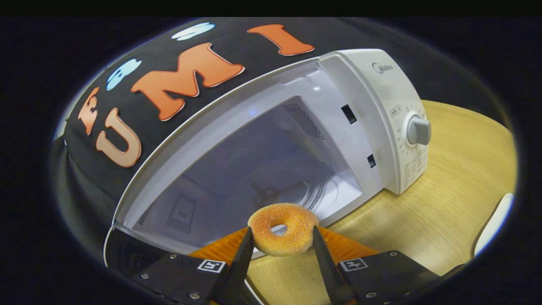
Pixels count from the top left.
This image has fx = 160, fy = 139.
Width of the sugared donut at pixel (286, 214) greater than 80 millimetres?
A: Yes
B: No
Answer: B
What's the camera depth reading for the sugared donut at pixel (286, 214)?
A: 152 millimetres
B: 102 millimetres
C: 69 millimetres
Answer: A
